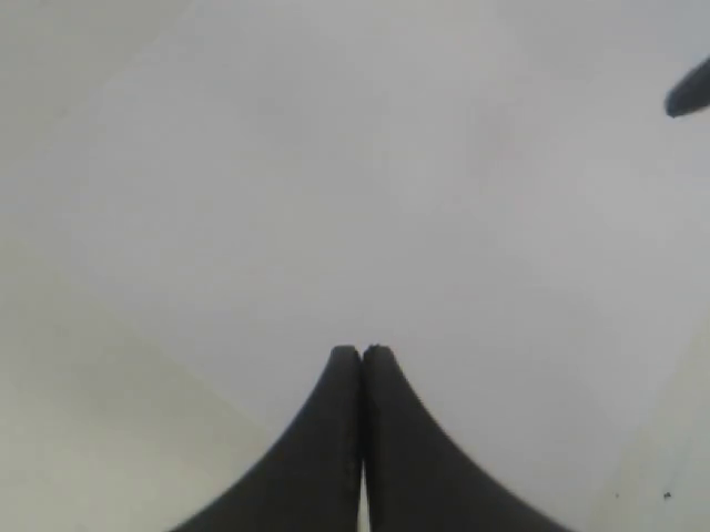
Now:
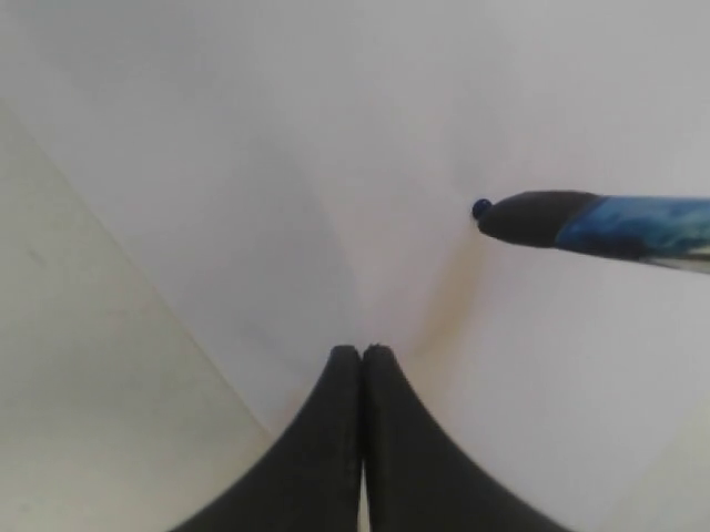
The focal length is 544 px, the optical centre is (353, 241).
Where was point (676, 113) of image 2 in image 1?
[563, 99]
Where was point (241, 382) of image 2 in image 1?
[232, 404]
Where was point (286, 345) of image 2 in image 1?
[262, 367]
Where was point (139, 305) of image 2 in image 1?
[139, 359]
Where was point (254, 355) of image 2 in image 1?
[237, 380]
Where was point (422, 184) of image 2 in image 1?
[342, 217]
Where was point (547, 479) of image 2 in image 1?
[543, 441]
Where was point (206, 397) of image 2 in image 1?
[207, 420]
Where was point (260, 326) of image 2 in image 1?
[236, 356]
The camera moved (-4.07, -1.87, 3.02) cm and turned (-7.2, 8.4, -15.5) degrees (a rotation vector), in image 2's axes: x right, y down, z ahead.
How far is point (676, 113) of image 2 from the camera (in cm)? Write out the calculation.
Same point in image 1: (563, 99)
Lens distortion: small
Without the rotation = (563, 99) rotated by (7.2, -8.4, 15.5) degrees = (520, 84)
Parallax in x = 520 − 676 = -156 px
Pixels from centre = 520 − 353 = 167 px
Depth = (focal length × move right − pixels from centre × move ahead) / parallax = (544 × (-4.07) − 167 × 3.02) / (-156) = (-2214.08 − 504.34) / (-156) = -2718.42 / (-156) = 17.4 cm
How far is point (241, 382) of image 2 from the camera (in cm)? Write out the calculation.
Same point in image 1: (232, 404)
Lens distortion: small
Without the rotation = (232, 404) rotated by (7.2, -8.4, 15.5) degrees = (118, 289)
Parallax in x = 118 − 241 = -123 px
Pixels from centre = 118 − 353 = -235 px
Depth = (focal length × move right − pixels from centre × move ahead) / parallax = (544 × (-4.07) − (-235) × 3.02) / (-123) = (-2214.08 − (-709.7)) / (-123) = -1504.38 / (-123) = 12.2 cm
